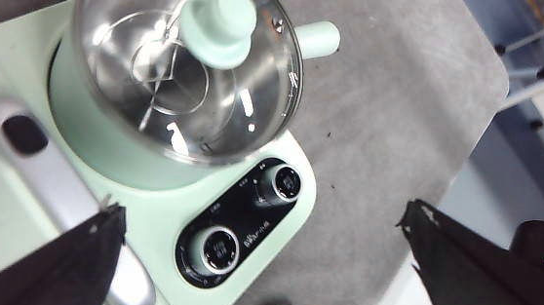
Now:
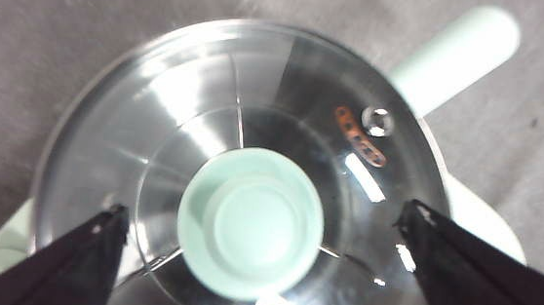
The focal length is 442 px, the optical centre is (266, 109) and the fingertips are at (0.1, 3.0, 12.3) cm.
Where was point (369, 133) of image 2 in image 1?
[275, 27]
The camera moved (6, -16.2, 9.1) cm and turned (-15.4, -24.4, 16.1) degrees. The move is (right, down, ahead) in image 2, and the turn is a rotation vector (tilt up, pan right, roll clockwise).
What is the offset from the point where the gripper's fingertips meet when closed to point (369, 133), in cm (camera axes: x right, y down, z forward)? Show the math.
Same point in image 1: (275, 27)
Lens distortion: small
With the camera's turn undone = (275, 27) rotated by (15.4, 24.4, -16.1) degrees = (438, -151)
Disparity in y = -151 - 133 = -284 px
Pixels from centre = -151 - 109 = -260 px
Depth = (focal length * move down - pixels from centre * move ahead) / disparity = (442 * (-16.2) - (-260) * 9.1) / (-284) = (-7160.4 - (-2366)) / (-284) = -4794.4 / (-284) = 16.9 cm
Right of the camera = (x - centre x) * depth / focal length = (369 - 266) * 16.9 / 442 = 3.9 cm
Down from the camera = (y - centre y) * depth / focal length = (133 - 109) * 16.9 / 442 = 0.9 cm
From the fingertips = (right, down, depth) - fingertips = (3.9, 0.9, 16.9) - (0.1, 3.0, 12.3) = (3.8, -2.1, 4.6) cm
If I closed now, would that point be between the fingertips? no
